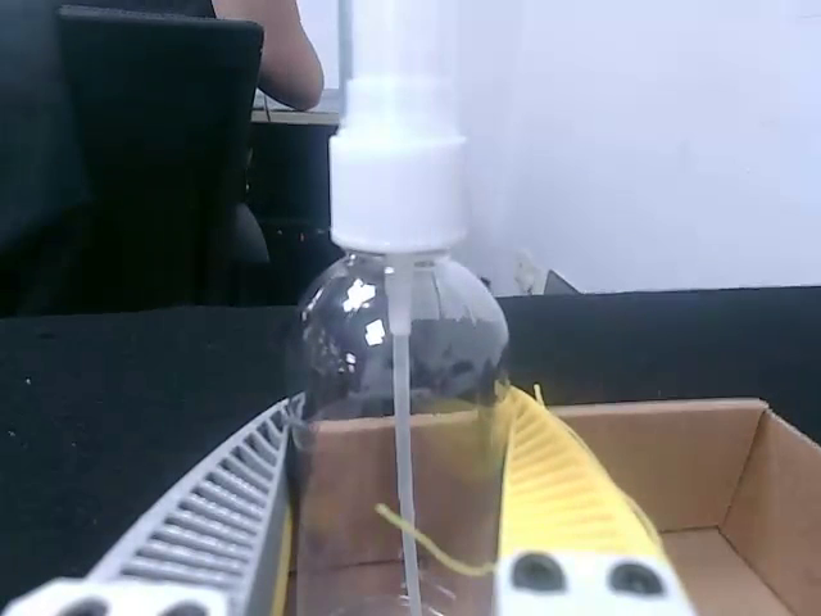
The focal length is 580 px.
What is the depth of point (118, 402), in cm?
25.3
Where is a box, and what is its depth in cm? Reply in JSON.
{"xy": [742, 548], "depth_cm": 19.4}
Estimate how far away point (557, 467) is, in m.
0.10
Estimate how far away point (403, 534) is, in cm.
10.3
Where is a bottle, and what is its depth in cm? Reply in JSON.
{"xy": [400, 343], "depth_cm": 9.6}
